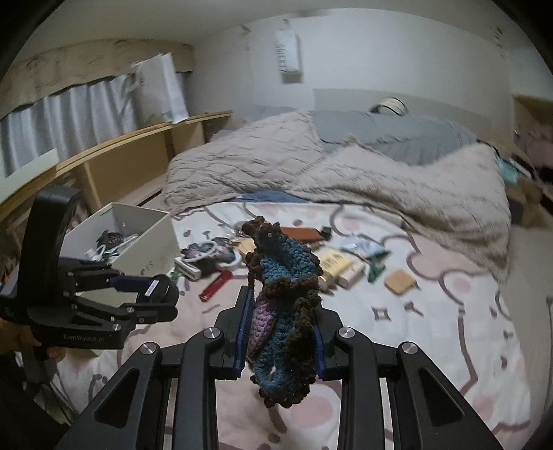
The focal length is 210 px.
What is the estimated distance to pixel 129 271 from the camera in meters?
0.308

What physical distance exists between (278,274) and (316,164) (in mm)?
724

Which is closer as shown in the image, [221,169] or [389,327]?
[389,327]

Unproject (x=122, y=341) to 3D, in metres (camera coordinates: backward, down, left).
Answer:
(-0.107, 0.072, 0.110)

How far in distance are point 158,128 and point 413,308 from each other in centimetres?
107.5

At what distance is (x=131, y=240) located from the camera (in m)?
0.427

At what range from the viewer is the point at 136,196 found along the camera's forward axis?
31.83 inches

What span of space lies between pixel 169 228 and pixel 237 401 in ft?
1.137

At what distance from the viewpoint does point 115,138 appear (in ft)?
1.854

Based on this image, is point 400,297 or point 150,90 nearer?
point 400,297

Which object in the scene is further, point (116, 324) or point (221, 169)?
point (221, 169)

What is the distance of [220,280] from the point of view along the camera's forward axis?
1.279 feet

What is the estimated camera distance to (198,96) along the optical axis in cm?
123.8

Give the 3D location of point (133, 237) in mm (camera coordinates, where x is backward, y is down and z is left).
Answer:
(-442, -3, 358)

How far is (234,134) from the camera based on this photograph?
0.831m

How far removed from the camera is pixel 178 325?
0.301 metres

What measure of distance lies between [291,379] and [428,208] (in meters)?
0.485

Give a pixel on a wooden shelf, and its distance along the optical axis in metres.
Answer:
[138,152], 0.907 metres
